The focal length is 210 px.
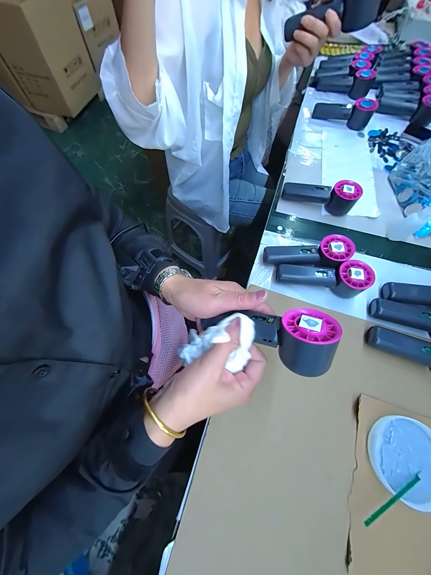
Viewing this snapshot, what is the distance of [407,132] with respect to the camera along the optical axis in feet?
1.948

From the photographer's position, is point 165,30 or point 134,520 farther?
point 134,520

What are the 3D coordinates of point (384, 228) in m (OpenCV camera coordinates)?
(0.370, -0.130, 0.455)

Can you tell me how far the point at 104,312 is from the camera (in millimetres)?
212

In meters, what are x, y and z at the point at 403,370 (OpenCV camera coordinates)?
(0.306, 0.136, 0.339)

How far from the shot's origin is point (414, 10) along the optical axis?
77.8 centimetres

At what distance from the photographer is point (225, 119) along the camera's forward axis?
51.2 cm

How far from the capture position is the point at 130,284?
290 mm

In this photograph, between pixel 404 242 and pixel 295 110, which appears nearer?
pixel 404 242

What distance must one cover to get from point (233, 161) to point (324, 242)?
42.7cm

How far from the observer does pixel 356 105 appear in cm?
56.9

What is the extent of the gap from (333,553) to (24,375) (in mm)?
485

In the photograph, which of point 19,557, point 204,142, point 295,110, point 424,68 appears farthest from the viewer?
point 295,110

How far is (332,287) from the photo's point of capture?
0.381 m

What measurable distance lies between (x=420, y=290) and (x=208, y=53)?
0.627 meters

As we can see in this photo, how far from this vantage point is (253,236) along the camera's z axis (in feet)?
4.256

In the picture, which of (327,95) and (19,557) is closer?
(19,557)

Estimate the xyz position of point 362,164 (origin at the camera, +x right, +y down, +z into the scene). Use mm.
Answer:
(386, -324, 546)

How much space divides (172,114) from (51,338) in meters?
0.483

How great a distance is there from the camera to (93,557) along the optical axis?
746 millimetres

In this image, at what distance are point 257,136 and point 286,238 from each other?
0.464 meters

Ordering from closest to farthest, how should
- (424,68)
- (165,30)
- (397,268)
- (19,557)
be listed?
(19,557) → (165,30) → (397,268) → (424,68)

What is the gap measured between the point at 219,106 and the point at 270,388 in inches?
27.71
